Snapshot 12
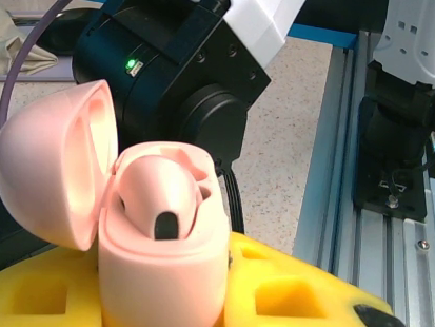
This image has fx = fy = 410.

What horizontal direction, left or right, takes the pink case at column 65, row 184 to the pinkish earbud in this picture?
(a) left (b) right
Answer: (b) right
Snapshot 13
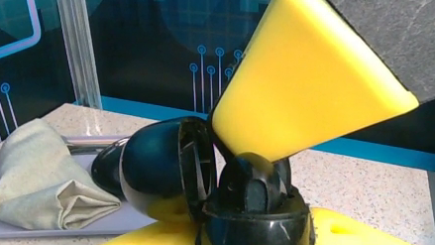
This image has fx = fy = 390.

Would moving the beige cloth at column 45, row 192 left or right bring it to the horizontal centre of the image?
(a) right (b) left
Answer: (a) right
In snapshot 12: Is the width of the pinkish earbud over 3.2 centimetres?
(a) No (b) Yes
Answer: (a) No
